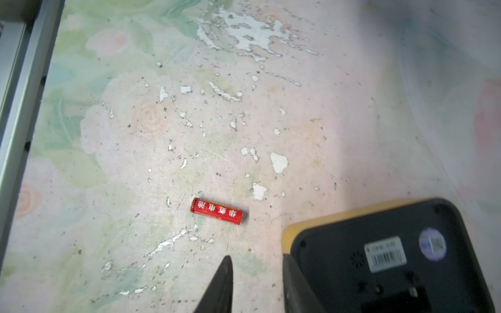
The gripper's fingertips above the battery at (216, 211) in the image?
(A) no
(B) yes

A

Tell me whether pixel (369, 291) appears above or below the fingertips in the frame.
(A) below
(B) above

A

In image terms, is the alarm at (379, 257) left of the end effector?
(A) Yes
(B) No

B

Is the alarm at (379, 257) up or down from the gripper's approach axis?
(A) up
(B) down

B

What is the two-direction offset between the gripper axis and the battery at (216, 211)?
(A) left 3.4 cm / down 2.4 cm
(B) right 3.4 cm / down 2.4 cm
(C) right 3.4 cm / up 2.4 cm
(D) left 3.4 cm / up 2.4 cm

A

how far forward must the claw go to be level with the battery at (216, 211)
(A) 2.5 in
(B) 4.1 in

A

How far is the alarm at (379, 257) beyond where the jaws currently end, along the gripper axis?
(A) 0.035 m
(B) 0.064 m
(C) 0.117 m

A

